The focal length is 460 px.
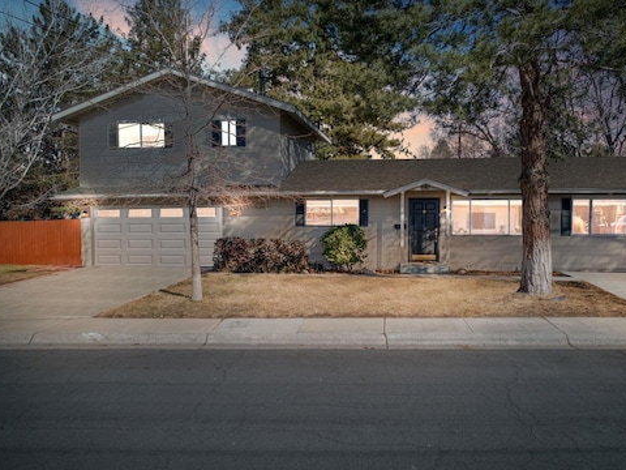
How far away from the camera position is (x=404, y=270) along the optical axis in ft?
50.3

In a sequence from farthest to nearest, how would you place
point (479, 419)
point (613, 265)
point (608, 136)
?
1. point (608, 136)
2. point (613, 265)
3. point (479, 419)

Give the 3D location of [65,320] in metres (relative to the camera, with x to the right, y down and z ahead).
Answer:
(-4.81, 1.67, 9.26)

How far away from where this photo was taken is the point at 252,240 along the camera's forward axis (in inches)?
634

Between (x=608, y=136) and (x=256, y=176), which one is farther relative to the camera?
(x=608, y=136)

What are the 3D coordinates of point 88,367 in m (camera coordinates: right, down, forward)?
(-3.15, 1.86, 6.65)

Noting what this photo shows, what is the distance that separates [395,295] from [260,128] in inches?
341

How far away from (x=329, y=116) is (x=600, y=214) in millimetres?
14486

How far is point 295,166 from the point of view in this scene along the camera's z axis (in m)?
18.8

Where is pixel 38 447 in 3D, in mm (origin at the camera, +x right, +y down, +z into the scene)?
(-2464, 1909, 4287)

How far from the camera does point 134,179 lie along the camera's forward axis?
17.2 metres

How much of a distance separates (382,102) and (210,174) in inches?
173

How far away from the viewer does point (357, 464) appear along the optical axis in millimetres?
3778

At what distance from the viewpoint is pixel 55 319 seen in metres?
9.38

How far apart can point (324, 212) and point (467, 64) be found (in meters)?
8.71

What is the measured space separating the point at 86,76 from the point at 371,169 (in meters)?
13.2

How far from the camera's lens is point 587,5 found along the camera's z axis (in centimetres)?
808

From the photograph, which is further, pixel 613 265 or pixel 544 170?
pixel 613 265

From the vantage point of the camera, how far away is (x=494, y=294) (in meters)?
10.8

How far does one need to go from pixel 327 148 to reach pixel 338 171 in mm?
8606

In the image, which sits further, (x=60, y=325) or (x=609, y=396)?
(x=60, y=325)

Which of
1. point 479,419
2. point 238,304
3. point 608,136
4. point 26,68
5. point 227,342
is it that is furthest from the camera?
point 608,136

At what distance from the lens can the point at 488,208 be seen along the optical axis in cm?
1607
